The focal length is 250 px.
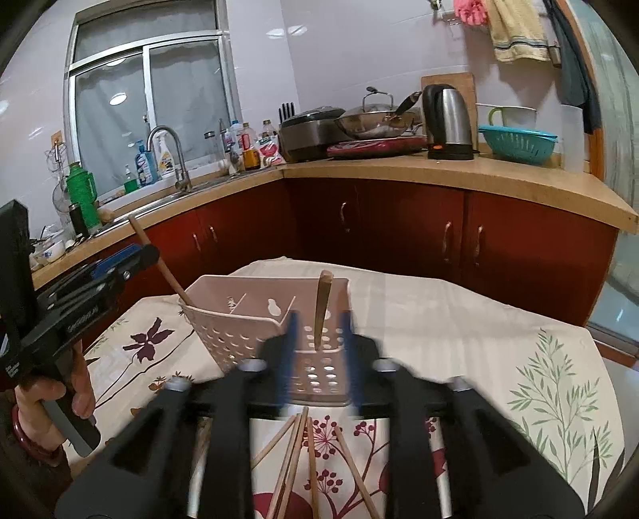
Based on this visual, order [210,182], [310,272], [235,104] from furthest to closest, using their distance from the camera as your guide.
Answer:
[235,104]
[210,182]
[310,272]

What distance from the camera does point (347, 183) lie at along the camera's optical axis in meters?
0.717

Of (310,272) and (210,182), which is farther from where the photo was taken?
(210,182)

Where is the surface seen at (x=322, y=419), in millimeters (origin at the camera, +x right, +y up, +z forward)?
(3, -185, 238)

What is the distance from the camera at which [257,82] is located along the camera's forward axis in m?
1.260

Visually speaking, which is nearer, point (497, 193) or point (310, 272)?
point (497, 193)

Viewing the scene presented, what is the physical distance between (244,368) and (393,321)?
13.25 inches

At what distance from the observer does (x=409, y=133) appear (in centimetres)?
84.9

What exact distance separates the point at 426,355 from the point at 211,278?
295mm

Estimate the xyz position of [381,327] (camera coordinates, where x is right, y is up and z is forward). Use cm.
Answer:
(9.6, -10.9, 36.8)

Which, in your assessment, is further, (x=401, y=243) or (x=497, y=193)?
(x=401, y=243)

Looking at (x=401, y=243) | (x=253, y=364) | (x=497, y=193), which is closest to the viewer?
(x=253, y=364)

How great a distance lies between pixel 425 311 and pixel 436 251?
234 mm

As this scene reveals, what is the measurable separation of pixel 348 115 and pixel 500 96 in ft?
2.089

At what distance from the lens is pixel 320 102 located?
134.0cm

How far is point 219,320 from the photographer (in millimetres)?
216

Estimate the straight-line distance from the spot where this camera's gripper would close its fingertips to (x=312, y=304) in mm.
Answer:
124

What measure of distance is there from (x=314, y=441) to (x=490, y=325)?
30.6cm

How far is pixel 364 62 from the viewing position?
0.984m

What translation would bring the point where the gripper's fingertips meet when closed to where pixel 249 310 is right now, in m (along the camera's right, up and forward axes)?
(-0.084, -0.026, 0.151)

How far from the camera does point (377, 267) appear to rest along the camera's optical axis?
0.758 m

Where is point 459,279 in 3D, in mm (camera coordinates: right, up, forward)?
(344, -55, 536)

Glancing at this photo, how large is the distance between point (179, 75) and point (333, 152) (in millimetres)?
1288

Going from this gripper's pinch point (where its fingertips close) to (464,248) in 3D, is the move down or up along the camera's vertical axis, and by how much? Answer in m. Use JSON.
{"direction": "up", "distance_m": 0.056}

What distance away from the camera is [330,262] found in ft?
3.156

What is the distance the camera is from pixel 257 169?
3.645ft

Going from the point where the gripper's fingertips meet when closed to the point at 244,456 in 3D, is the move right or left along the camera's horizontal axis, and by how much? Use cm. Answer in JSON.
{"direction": "left", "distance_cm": 1.9}
